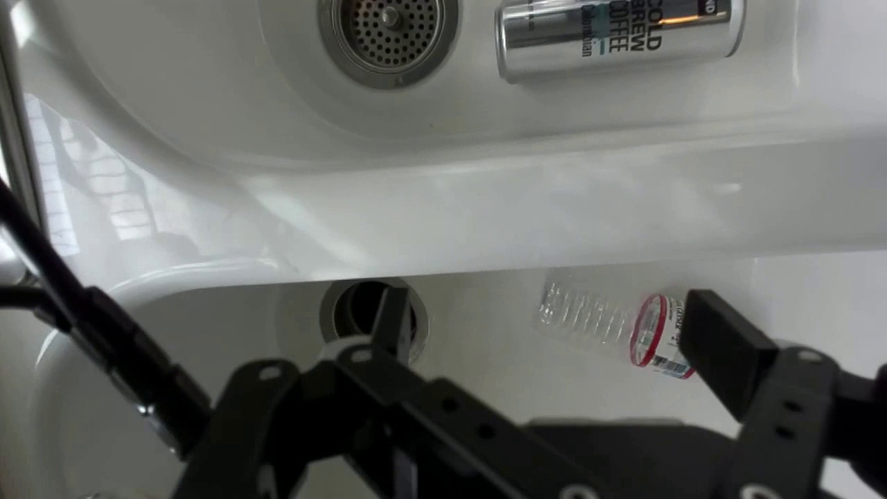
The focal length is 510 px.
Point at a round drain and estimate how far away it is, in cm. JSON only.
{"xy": [389, 37], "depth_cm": 40.5}
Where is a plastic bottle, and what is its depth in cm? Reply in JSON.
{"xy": [629, 331], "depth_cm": 47.5}
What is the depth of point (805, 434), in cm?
8.4
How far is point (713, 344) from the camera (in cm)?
14.1
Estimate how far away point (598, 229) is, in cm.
23.1
